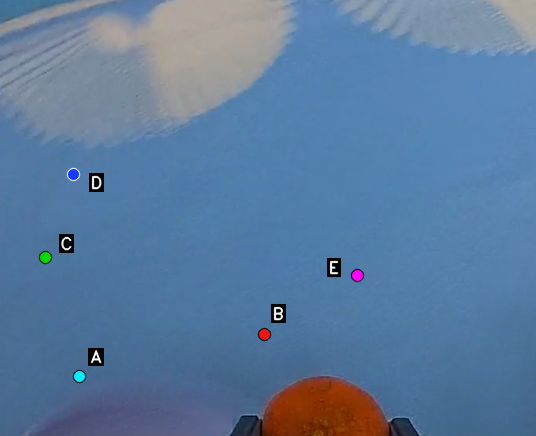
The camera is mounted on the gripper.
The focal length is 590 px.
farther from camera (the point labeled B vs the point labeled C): The point labeled C.
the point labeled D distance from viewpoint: 41.9 centimeters.
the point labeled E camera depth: 34.2 centimeters.
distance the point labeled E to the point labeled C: 20.9 centimeters.
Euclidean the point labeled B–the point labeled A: 11.5 centimeters.
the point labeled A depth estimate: 32.7 centimeters.
